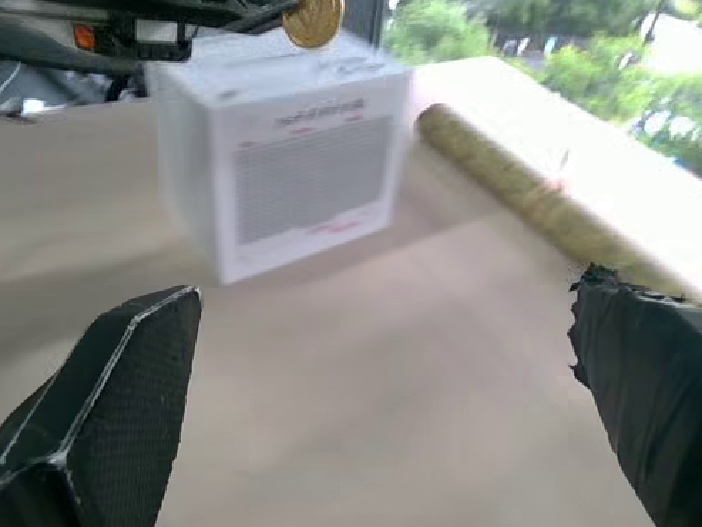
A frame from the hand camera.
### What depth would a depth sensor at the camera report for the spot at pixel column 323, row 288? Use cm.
43.5

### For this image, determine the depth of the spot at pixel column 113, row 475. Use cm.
6.5

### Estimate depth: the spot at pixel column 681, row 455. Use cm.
7.2

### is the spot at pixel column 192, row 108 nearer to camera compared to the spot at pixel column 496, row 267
Yes

